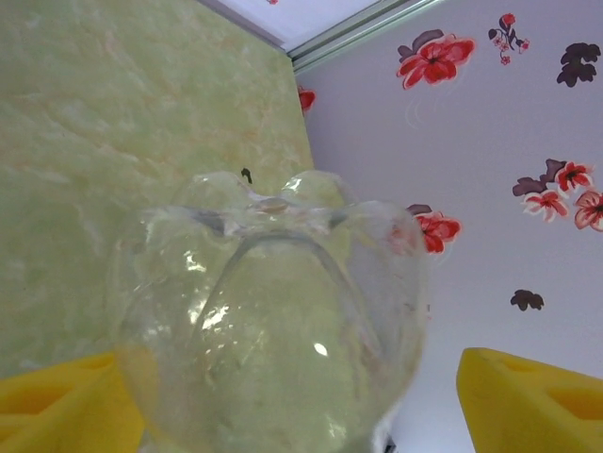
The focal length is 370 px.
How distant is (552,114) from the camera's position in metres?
0.515

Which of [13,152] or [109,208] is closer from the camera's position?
[13,152]

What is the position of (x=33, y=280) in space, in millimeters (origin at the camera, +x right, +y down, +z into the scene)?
(-180, 37, 247)

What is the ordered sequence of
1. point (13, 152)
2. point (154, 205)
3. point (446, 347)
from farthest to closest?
1. point (446, 347)
2. point (154, 205)
3. point (13, 152)

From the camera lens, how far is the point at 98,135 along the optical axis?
309 mm

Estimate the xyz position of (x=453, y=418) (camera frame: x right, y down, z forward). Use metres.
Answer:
(0.255, 0.321, 0.614)

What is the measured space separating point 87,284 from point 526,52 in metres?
0.616

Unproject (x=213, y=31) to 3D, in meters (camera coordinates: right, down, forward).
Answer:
(-0.113, -0.250, 0.473)

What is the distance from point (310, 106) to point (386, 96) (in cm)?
14.9

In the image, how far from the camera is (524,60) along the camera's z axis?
526mm

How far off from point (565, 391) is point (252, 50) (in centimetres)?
56.6

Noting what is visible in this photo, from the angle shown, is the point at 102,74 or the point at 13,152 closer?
the point at 13,152

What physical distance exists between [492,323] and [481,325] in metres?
0.015

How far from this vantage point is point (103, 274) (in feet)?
0.944

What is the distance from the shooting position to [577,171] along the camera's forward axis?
50.6 cm

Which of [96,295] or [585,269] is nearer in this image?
[96,295]

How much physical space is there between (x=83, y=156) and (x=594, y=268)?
0.626 metres

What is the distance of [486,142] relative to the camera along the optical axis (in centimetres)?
55.9

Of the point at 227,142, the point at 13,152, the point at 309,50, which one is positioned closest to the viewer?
the point at 13,152

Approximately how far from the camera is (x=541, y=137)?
524mm

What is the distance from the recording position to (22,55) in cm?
27.1

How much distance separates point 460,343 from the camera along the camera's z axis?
59.9 centimetres

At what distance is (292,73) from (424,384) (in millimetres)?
582
